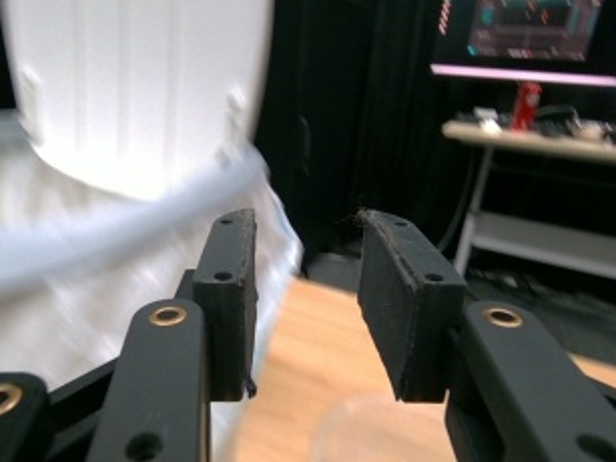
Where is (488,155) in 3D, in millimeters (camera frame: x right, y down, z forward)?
(672, -282, 1688)

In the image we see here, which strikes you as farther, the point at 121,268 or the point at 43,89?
the point at 43,89

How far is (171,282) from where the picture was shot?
13.2cm

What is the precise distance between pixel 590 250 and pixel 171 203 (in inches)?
74.08

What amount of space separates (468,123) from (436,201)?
0.59m

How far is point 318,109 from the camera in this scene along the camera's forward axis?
1.68 m

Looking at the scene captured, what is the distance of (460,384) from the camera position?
0.07m

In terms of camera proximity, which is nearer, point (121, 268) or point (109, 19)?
point (121, 268)

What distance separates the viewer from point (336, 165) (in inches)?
78.52

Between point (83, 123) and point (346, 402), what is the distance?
316 millimetres

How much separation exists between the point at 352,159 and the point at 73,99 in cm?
196.3

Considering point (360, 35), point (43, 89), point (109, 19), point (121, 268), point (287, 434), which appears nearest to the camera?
point (121, 268)

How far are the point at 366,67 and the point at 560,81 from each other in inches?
31.25

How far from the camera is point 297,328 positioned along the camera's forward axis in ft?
1.66

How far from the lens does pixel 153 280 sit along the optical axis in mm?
126

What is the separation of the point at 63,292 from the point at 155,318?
0.05 metres

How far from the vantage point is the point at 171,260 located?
0.13 metres

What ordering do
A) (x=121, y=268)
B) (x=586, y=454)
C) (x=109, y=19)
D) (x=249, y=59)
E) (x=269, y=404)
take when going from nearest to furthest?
(x=586, y=454)
(x=121, y=268)
(x=249, y=59)
(x=109, y=19)
(x=269, y=404)

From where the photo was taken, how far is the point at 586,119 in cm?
164.0

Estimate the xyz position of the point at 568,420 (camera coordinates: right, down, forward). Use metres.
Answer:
(0.031, 0.022, 0.053)

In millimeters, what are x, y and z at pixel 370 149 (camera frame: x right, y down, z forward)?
(298, -396, 2159)

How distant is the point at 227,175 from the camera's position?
0.547 ft

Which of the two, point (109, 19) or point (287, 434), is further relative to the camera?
point (287, 434)
